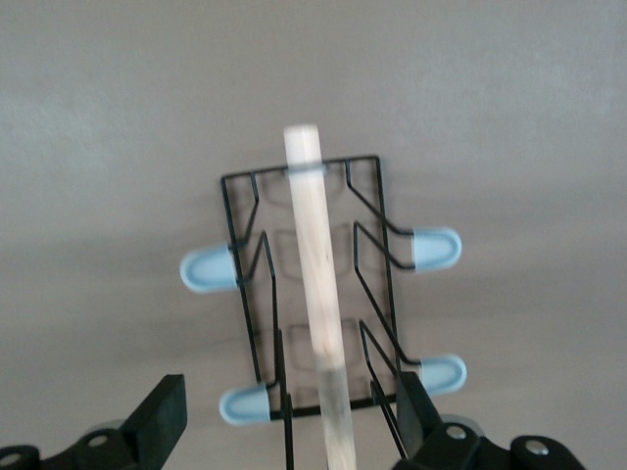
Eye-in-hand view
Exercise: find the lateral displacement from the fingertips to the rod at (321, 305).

Right by 0.5 in.

